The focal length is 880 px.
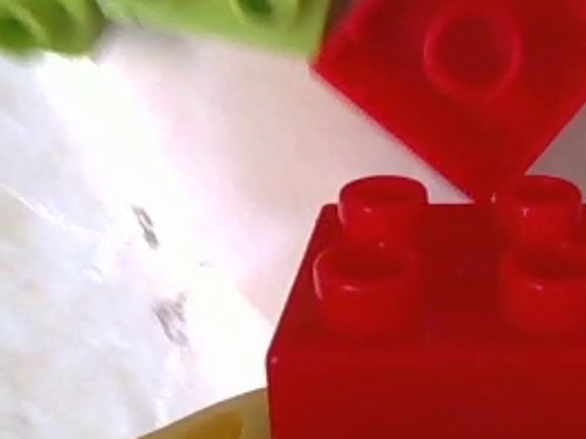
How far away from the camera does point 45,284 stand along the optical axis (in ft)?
0.518

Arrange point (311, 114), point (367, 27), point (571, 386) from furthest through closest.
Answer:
point (311, 114)
point (367, 27)
point (571, 386)

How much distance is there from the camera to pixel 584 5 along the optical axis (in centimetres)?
10.8

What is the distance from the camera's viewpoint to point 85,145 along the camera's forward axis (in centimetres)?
15.0

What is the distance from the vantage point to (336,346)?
2.83 inches

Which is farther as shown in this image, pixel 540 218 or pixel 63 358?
pixel 63 358

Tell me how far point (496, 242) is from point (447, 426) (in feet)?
0.065

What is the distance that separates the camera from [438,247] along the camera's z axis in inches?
3.33

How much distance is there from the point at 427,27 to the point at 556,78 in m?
0.019

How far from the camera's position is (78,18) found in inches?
4.88

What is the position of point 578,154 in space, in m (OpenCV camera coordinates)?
(0.045, -0.010, 0.135)

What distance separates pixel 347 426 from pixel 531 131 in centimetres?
5.8

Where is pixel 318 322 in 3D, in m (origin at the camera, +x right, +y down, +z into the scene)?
(0.002, 0.009, 0.076)

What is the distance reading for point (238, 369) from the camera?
15.6 cm

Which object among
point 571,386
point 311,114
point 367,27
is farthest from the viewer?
point 311,114

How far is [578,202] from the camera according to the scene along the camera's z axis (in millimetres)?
81

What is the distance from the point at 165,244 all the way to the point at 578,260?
3.63 inches

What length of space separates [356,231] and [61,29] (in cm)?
6.2

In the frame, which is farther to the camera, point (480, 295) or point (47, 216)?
point (47, 216)

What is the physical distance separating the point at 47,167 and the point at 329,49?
0.195ft

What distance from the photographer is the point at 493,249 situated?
83 mm

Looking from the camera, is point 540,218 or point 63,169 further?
point 63,169

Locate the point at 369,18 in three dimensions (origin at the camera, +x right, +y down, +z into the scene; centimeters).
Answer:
(1.0, -2.7, 11.5)
